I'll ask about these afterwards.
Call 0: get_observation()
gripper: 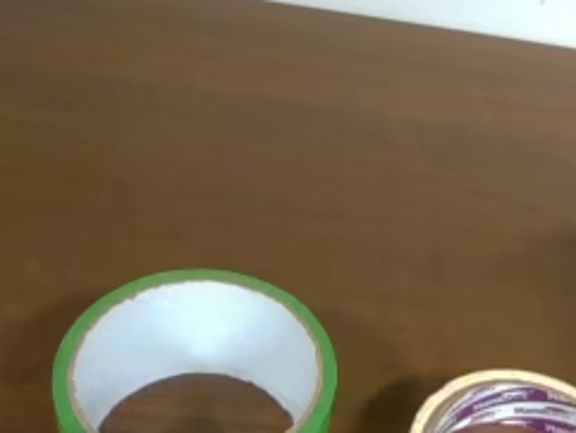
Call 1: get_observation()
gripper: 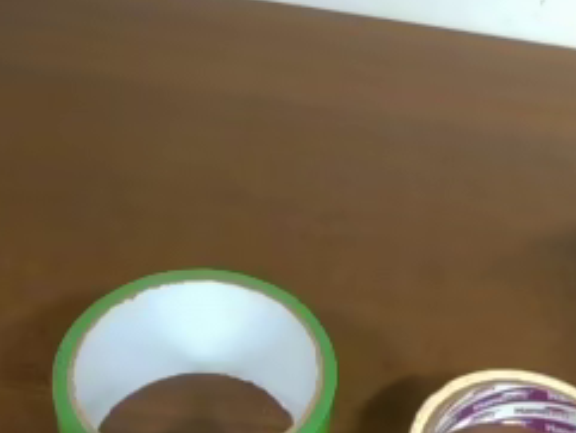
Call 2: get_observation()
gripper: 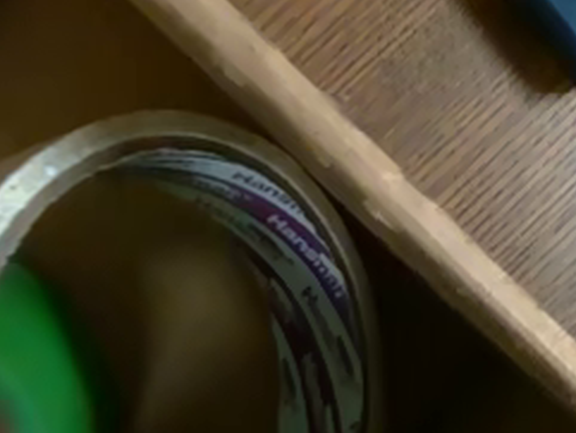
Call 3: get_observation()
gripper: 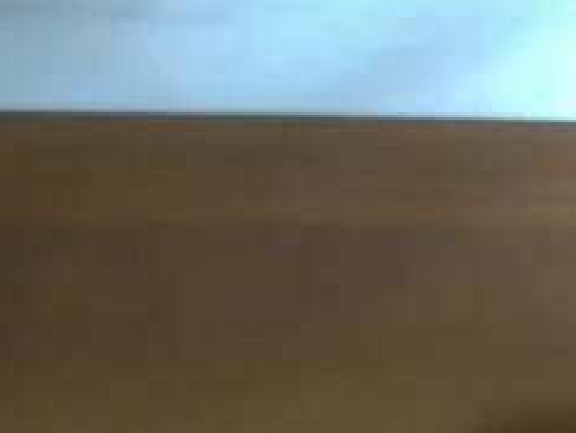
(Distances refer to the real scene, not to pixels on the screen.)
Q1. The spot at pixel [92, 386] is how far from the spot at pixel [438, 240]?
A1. 32 centimetres

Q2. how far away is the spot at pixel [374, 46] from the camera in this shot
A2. 75 centimetres

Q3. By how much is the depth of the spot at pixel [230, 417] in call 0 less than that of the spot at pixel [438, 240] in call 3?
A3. 40 centimetres

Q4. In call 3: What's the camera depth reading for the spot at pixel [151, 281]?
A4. 69 centimetres

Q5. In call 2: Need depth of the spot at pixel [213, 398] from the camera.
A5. 18 centimetres

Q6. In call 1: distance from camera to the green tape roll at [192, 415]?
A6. 30 centimetres

